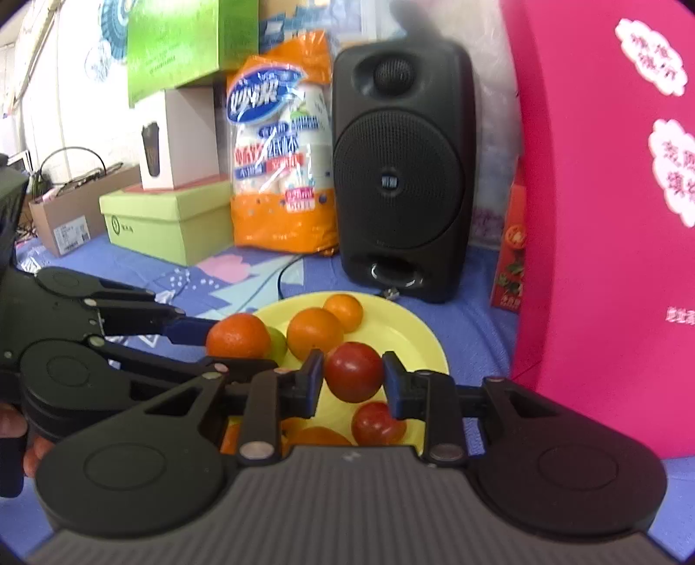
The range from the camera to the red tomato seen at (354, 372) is 12.7 centimetres.
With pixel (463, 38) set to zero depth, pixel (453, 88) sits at -6.1 centimetres.
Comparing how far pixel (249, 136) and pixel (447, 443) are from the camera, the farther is pixel (249, 136).
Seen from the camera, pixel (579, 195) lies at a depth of 14.1 centimetres.
